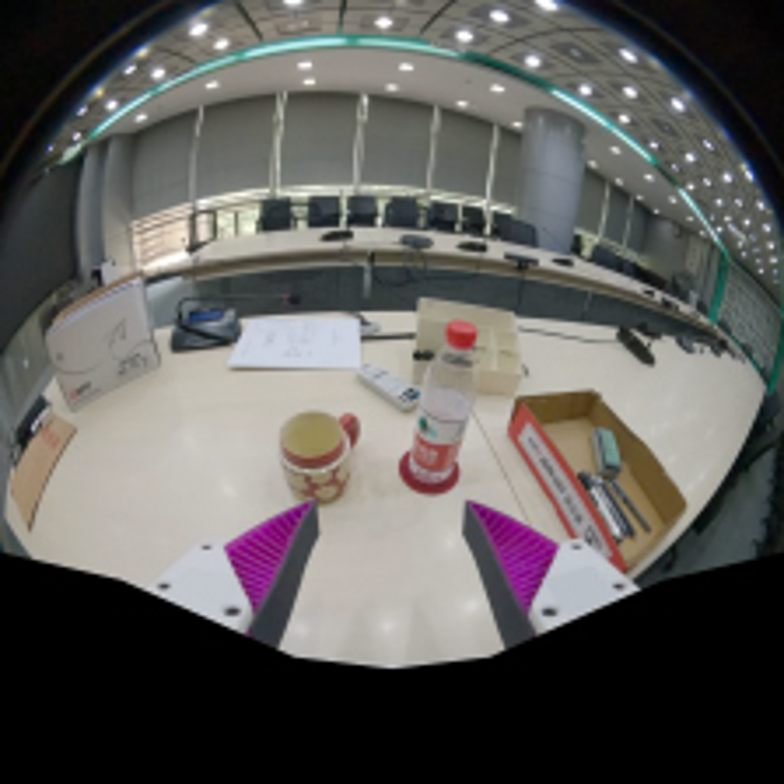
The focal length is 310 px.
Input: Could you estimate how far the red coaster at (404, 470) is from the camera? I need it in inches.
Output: 17.0 in
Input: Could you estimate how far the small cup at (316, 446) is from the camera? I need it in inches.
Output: 13.3 in
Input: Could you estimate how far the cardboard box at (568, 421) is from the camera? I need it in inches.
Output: 21.7 in
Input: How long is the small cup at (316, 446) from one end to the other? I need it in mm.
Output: 111 mm
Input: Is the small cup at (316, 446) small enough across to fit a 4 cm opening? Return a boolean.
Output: False
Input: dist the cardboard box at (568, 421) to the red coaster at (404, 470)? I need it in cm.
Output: 36.6 cm
